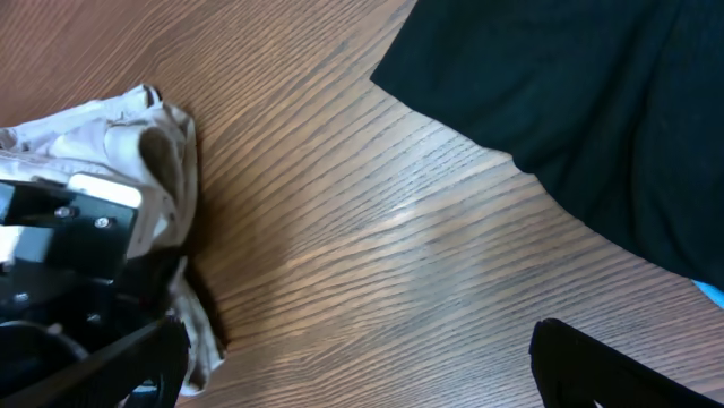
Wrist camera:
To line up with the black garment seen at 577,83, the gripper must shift right.
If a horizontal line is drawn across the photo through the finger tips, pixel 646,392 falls below it.
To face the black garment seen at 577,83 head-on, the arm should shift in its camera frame up.
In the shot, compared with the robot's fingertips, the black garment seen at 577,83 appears higher.
